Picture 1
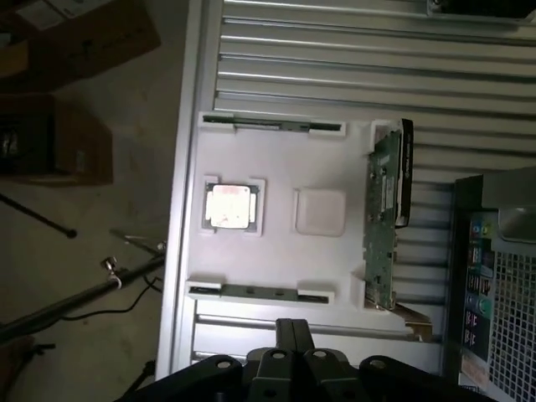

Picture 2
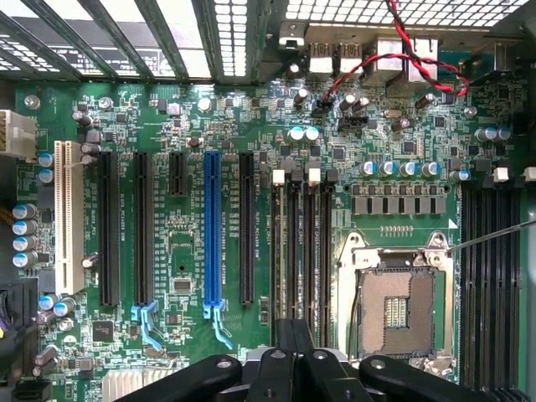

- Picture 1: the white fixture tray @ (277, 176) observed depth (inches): 13
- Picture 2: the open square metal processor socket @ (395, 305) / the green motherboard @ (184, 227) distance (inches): 6
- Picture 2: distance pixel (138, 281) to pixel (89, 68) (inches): 5
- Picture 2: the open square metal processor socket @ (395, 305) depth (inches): 8
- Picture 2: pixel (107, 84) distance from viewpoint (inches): 8
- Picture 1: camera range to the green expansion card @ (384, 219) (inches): 11
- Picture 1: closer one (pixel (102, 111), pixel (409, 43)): pixel (409, 43)
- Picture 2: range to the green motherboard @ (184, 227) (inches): 8
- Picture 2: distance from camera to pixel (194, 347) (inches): 8
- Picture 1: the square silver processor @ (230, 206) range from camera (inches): 13
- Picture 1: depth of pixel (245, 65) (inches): 14
